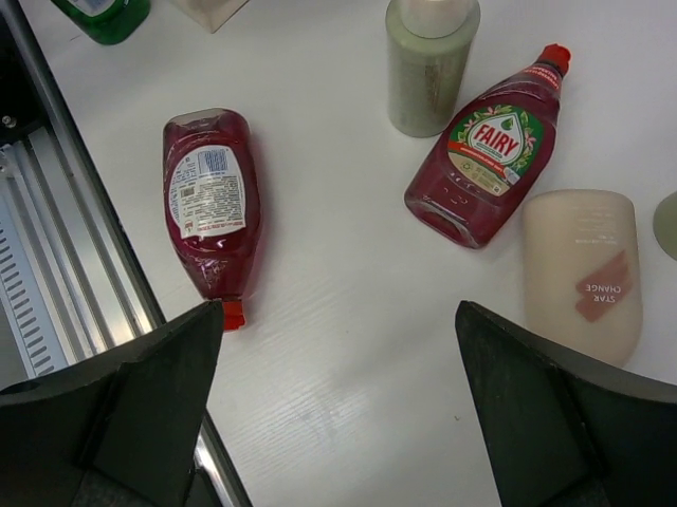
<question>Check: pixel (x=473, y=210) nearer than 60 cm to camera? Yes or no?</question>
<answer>Yes</answer>
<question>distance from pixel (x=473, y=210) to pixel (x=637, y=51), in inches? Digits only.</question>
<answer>10.1</answer>
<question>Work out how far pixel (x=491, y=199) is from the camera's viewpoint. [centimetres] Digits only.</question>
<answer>33.8</answer>
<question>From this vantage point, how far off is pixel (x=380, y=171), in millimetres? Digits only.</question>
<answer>405</answer>
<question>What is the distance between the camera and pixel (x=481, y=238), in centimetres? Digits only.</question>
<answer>34.0</answer>
